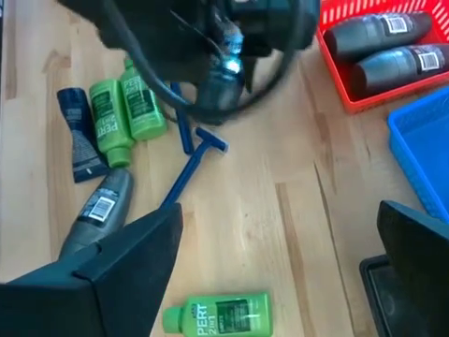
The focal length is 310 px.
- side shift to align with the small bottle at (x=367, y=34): right 3.7 in
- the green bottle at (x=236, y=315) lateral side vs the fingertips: left
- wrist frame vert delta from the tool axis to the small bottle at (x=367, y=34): up 2.9 in
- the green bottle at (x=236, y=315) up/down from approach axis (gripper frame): down 6.2 in
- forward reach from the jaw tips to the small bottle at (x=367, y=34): 8.9 in
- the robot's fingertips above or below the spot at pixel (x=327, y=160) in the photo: below
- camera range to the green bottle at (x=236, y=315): 10.5 in
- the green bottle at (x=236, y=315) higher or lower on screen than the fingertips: lower
